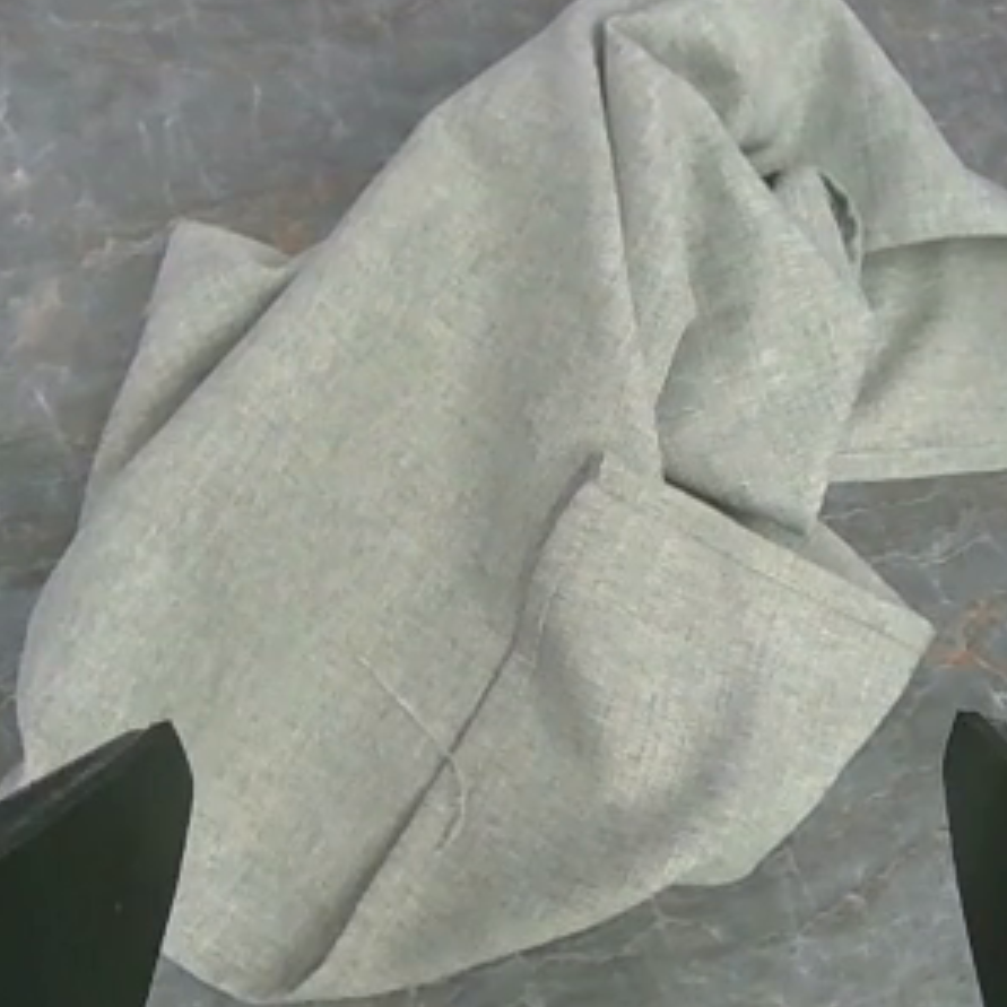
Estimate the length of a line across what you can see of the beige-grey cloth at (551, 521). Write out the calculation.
Actual span ≈ 24.4 cm
Edges: (262, 246), (827, 784)
Span in the image = √((827 - 262)² + (784 - 246)²) = 780 px
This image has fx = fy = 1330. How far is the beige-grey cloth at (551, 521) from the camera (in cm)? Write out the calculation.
Distance from the camera = focal length · actual span / span in the image = 1330 · 24.4 / 780 = 41.6 cm
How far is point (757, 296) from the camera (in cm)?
40.1
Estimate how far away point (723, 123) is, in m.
0.42
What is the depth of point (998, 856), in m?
0.13
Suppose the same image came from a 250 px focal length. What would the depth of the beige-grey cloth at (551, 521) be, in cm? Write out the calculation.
Distance from the camera = focal length · actual span / span in the image = 250 · 24.4 / 780 = 7.8 cm
